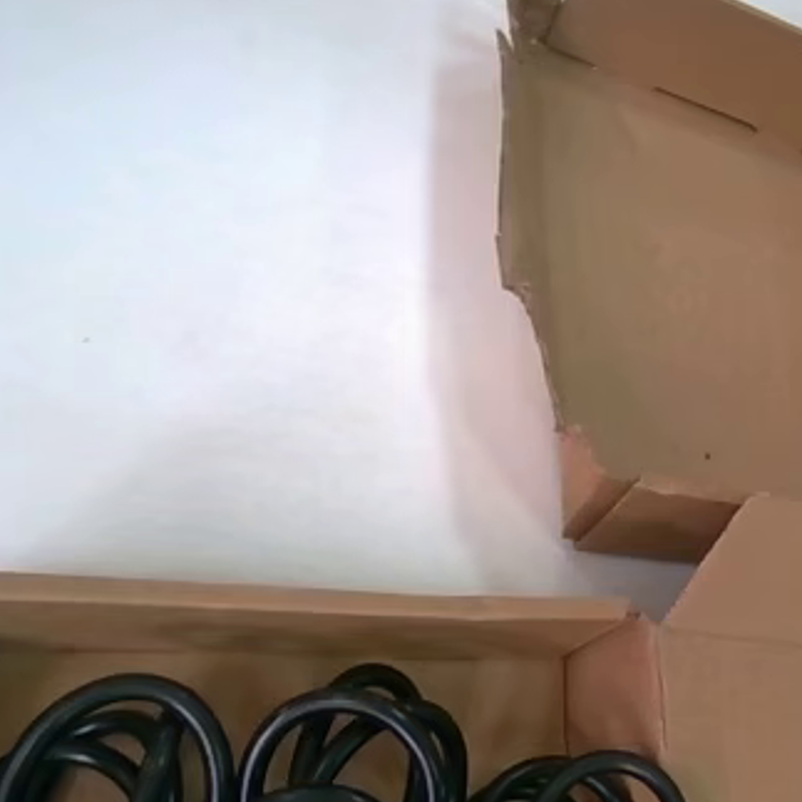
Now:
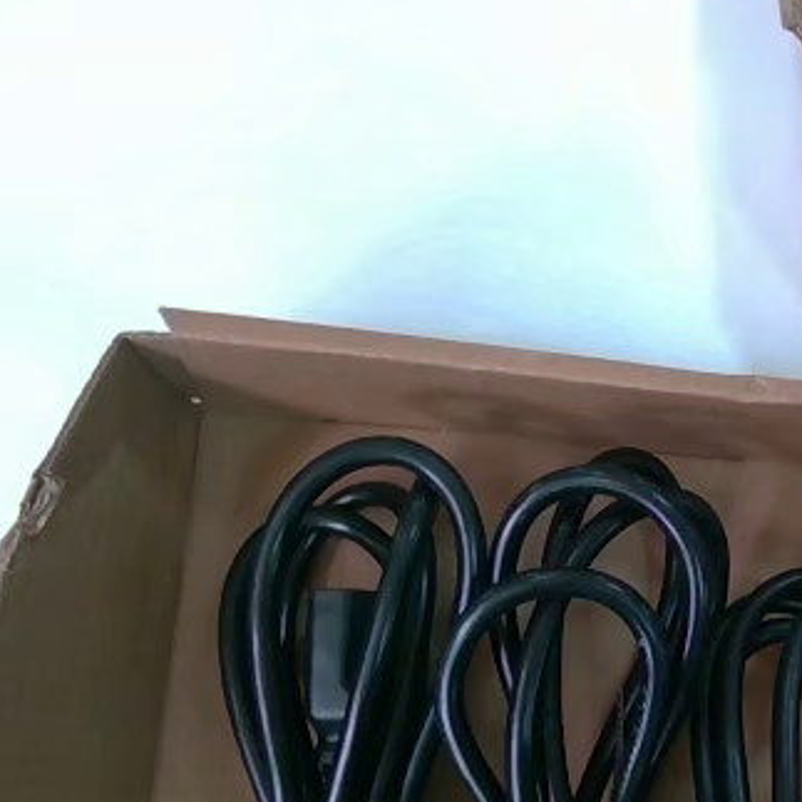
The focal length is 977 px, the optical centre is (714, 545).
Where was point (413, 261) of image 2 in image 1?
[156, 493]
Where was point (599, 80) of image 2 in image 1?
[338, 322]
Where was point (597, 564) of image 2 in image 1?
[341, 778]
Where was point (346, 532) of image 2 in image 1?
[87, 762]
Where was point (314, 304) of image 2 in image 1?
[52, 537]
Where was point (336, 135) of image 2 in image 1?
[77, 376]
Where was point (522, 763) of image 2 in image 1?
out of view
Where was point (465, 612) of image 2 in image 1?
out of view
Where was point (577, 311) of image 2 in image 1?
[319, 532]
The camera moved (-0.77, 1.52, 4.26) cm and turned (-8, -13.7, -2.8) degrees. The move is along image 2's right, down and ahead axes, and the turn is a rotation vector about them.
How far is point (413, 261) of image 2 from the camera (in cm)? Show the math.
In image 1: (156, 493)
Lens distortion: small
Corrected for the turn = (156, 493) rotated by (8, 13.7, 2.8) degrees = (433, 346)
Disparity in y = 346 - 261 = 85 px
Pixels from centre = 346 - 545 = -199 px
Depth = (focal length * move down - pixels from centre * move ahead) / disparity = (977 * 1.52 - (-199) * 4.26) / 85 = (1485.04 - (-847.74)) / 85 = 2332.78 / 85 = 27.4 cm
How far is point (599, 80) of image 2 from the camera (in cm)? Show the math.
In image 1: (338, 322)
Lens distortion: small
Corrected for the turn = (338, 322) rotated by (8, 13.7, 2.8) degrees = (592, 178)
Disparity in y = 178 - 80 = 98 px
Pixels from centre = 178 - 545 = -367 px
Depth = (focal length * move down - pixels from centre * move ahead) / disparity = (977 * 1.52 - (-367) * 4.26) / 98 = (1485.04 - (-1563.42)) / 98 = 3048.46 / 98 = 31.1 cm
